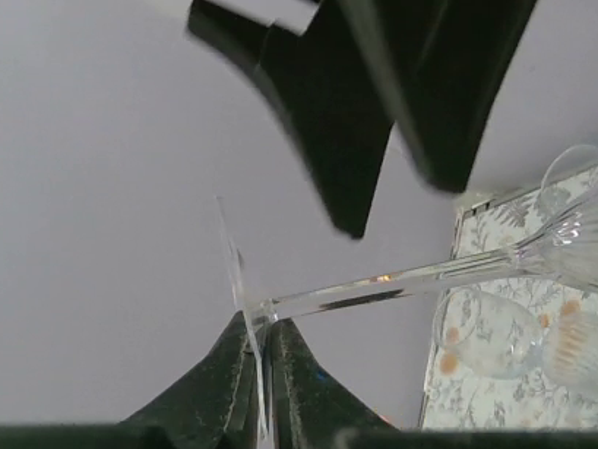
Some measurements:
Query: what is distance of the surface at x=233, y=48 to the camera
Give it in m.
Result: ~0.248m.
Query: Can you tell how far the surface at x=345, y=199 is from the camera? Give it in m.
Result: ~0.241m.
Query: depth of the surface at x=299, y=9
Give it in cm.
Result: ~72.9cm.
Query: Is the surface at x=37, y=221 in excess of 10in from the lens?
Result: Yes.
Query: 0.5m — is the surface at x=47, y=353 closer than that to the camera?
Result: No.
